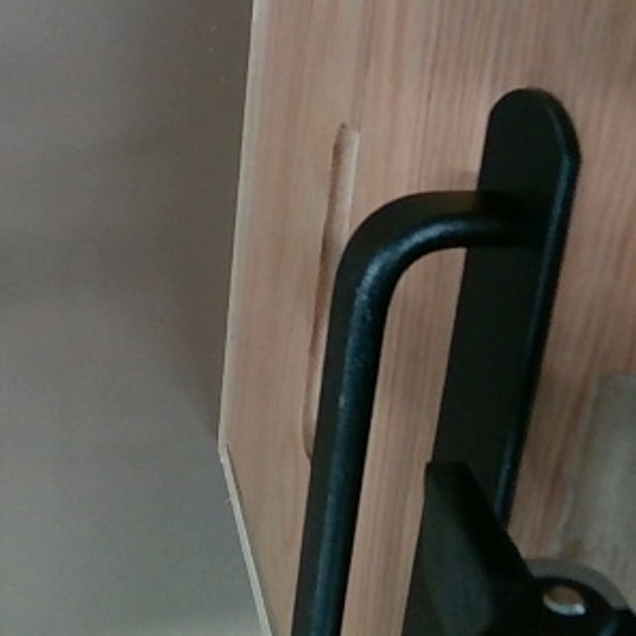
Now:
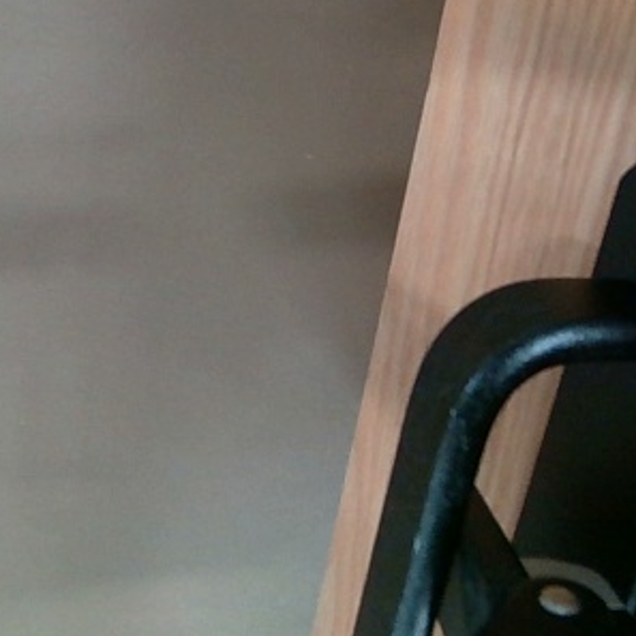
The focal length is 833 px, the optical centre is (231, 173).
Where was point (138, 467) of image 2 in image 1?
out of view
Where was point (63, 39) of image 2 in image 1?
out of view
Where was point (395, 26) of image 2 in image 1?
[149, 17]
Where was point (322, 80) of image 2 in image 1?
[83, 72]
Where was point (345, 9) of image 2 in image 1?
[97, 3]
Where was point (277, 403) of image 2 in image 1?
[86, 390]
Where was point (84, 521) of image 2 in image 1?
out of view
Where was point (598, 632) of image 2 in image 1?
on the gripper
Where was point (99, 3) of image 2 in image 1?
out of view
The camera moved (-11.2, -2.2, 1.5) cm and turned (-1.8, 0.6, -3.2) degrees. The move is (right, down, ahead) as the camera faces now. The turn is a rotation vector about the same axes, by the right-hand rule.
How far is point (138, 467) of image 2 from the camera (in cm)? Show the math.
Match in image 1: out of view, so can't triangulate
Depth ≈ 43.2 cm
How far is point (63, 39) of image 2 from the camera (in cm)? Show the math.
Match in image 1: out of view, so can't triangulate
Depth ≈ 35.0 cm
